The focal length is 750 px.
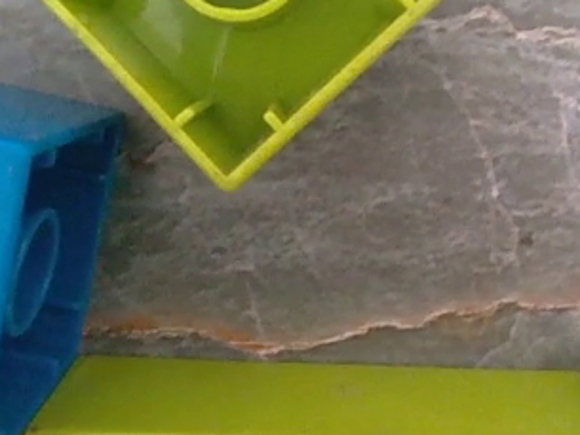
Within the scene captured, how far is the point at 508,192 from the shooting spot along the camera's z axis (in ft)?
0.299

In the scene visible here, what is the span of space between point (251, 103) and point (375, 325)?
0.032 metres

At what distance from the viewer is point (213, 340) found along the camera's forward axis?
3.79 inches

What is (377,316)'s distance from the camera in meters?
0.095

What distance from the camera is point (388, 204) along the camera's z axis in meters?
0.092

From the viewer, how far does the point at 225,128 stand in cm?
8.3

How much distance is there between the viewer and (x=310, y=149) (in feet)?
0.297

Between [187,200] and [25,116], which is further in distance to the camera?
[187,200]

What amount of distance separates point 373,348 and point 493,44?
41 mm

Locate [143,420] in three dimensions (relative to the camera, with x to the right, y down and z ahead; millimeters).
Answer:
(-15, 21, 81)

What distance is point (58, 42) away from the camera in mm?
88

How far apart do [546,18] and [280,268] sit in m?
0.045

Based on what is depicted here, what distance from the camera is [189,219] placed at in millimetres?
93

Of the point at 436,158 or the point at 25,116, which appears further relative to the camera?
the point at 436,158

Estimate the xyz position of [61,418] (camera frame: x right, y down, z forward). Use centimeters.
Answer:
(-2.3, 2.0, 8.0)

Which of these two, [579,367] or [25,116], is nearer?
[25,116]

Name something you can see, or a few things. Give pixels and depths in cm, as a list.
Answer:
- long lime brick [329,434]: 7.9 cm

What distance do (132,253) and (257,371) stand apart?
2.1 centimetres
